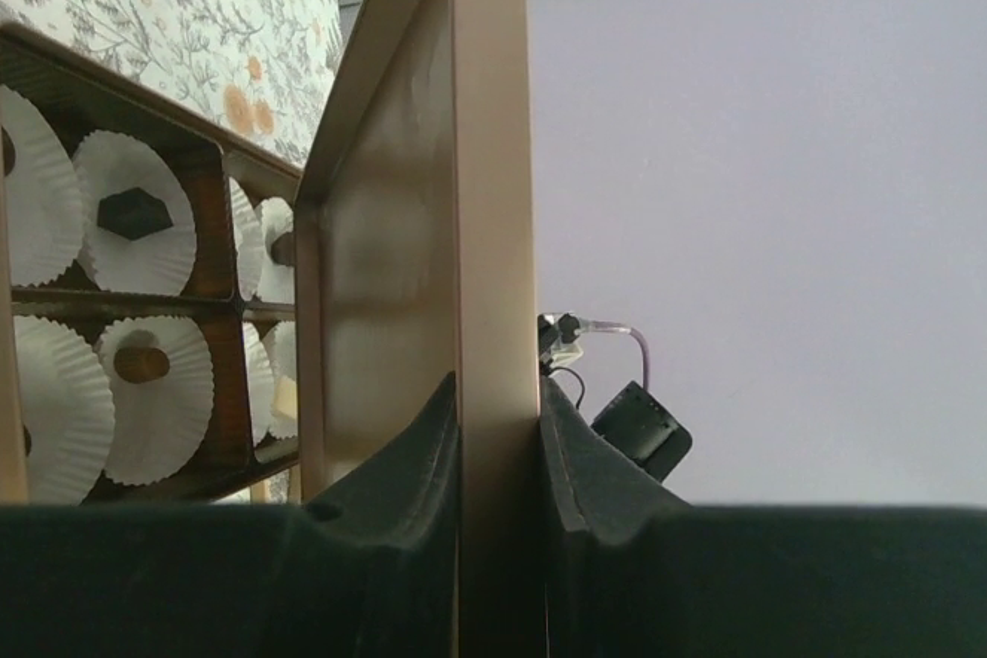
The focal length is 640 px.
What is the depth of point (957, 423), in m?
0.716
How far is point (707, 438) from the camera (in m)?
0.754
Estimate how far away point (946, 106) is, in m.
0.707
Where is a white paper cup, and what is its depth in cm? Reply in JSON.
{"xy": [40, 182], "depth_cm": 27.7}
